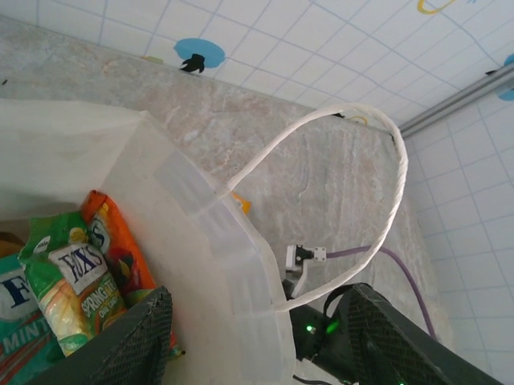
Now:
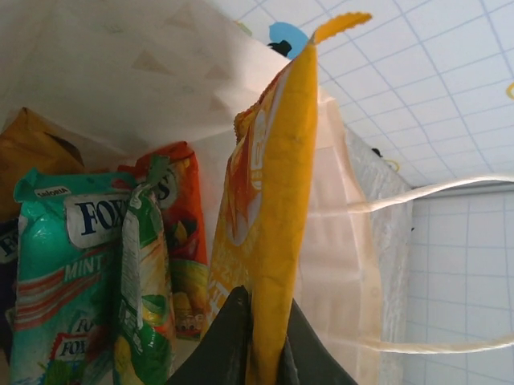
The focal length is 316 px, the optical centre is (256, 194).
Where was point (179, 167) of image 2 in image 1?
[101, 213]
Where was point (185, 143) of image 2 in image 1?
[94, 191]
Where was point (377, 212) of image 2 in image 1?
[356, 169]
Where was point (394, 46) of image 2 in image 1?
[292, 16]
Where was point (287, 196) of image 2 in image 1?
moved
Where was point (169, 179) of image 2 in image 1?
[99, 226]
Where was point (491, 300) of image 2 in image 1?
[504, 208]
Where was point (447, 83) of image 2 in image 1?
[360, 26]
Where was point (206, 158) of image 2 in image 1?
[116, 196]
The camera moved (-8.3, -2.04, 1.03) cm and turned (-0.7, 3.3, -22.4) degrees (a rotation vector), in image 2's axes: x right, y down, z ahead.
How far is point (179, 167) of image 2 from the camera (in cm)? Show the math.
In image 1: (101, 213)
Lens distortion: small
Without the rotation = (101, 213) rotated by (0.7, -3.3, 22.4) degrees = (83, 144)
Parallax in x = 83 - 179 = -96 px
Pixels from centre = 83 - 256 = -173 px
Depth = (focal length × move right - pixels from centre × move ahead) / parallax = (316 × (-8.3) - (-173) × 1.03) / (-96) = (-2622.8 - (-178.19)) / (-96) = -2444.61 / (-96) = 25.5 cm
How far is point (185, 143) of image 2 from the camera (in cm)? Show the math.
In image 1: (94, 191)
Lens distortion: small
Without the rotation = (94, 191) rotated by (0.7, -3.3, 22.4) degrees = (85, 120)
Parallax in x = 85 - 185 = -100 px
Pixels from centre = 85 - 256 = -171 px
Depth = (focal length × move right - pixels from centre × move ahead) / parallax = (316 × (-8.3) - (-171) × 1.03) / (-100) = (-2622.8 - (-176.13)) / (-100) = -2446.67 / (-100) = 24.5 cm
